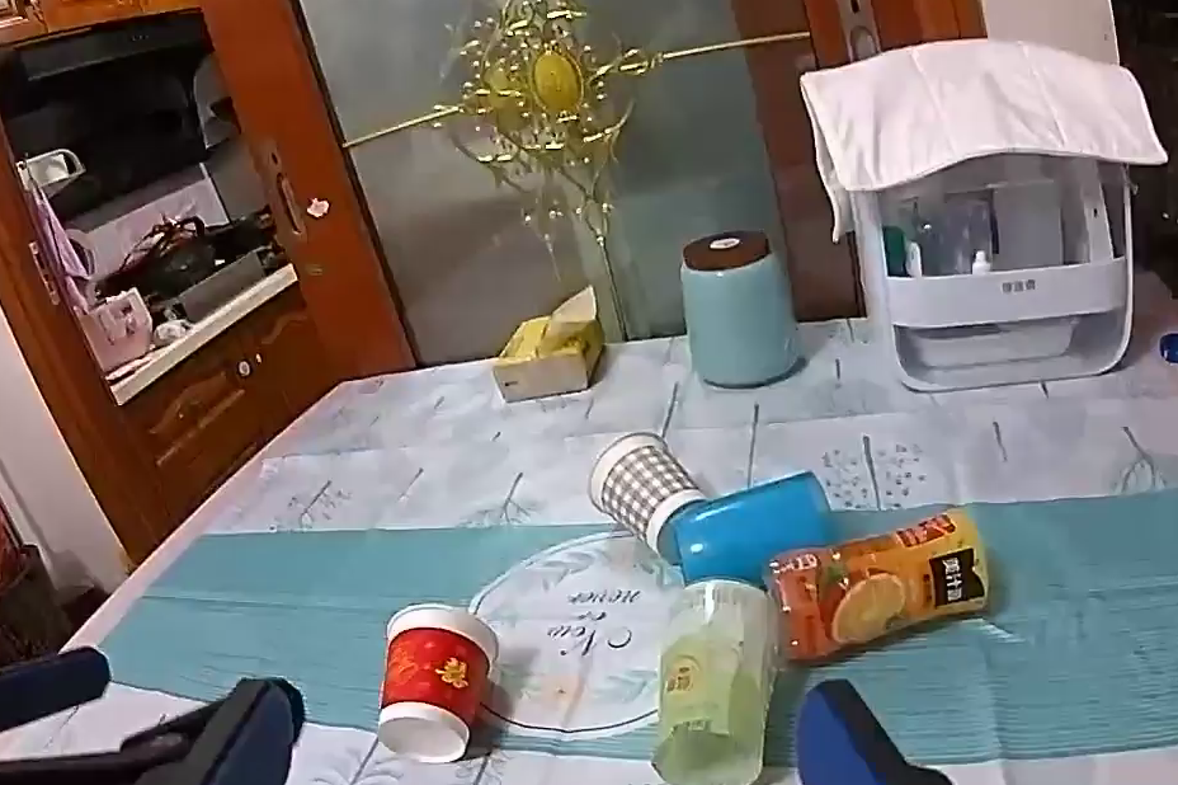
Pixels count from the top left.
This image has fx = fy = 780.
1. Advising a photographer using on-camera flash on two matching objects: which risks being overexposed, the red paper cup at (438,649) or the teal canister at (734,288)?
the red paper cup
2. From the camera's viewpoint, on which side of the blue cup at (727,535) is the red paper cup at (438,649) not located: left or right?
right
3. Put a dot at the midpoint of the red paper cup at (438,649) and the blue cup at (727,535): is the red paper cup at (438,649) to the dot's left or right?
left
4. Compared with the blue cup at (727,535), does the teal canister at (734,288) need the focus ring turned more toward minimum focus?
no
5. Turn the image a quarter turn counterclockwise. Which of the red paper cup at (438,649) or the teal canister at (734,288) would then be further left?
the teal canister
